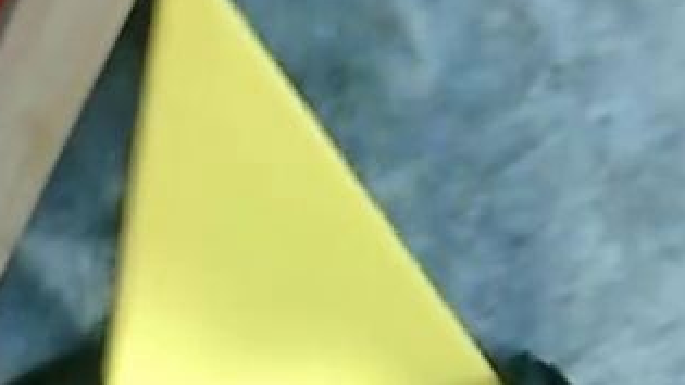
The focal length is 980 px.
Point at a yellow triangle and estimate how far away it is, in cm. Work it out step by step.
Location: (296, 381)
Edges: (112, 324), (490, 373)
Size in the image = √((490 - 112)² + (373 - 324)²) = 381 px
True size ≈ 4.2 cm
Distance = focal length × true size / size in the image = 980 × 4.2 / 381 = 10.8 cm
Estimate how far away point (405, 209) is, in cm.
10.6
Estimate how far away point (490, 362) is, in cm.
11.3
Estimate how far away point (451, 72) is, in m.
0.10
